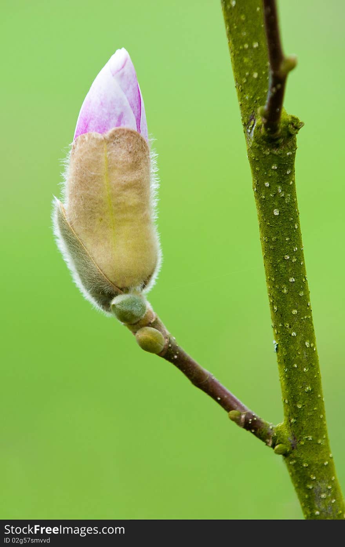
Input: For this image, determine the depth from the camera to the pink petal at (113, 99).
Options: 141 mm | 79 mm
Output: 141 mm
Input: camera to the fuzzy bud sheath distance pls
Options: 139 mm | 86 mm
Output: 139 mm
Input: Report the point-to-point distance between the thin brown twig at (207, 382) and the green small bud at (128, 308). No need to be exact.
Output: 19 mm
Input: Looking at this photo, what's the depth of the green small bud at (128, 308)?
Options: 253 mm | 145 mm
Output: 145 mm
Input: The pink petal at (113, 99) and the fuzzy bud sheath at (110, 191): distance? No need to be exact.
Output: 16 mm
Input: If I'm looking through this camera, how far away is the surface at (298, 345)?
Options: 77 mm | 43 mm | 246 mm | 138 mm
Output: 138 mm
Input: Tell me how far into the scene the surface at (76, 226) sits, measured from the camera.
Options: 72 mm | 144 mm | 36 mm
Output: 144 mm
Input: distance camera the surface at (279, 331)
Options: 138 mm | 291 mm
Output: 138 mm
